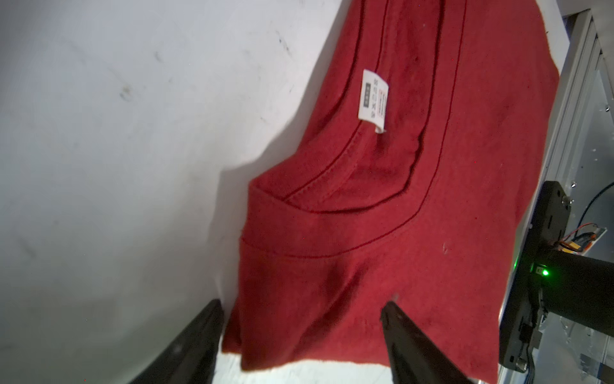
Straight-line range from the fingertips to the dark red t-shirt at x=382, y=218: 0.06 m.
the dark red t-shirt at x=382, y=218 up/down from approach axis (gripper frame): 0.02 m up.
